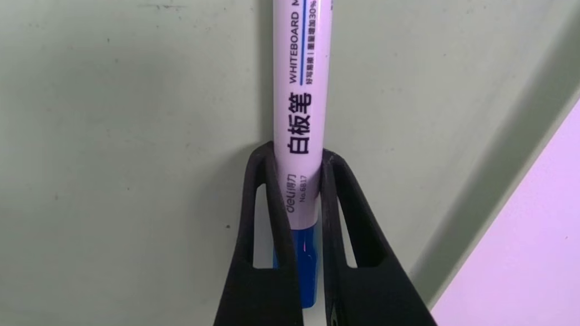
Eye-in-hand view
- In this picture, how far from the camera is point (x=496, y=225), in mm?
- 140 millimeters
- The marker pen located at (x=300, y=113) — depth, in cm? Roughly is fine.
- 10 centimeters
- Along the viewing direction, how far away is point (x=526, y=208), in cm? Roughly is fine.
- 14 centimeters
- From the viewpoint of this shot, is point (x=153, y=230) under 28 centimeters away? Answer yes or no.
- Yes
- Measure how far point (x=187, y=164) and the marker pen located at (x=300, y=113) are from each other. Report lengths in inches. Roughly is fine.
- 2 inches
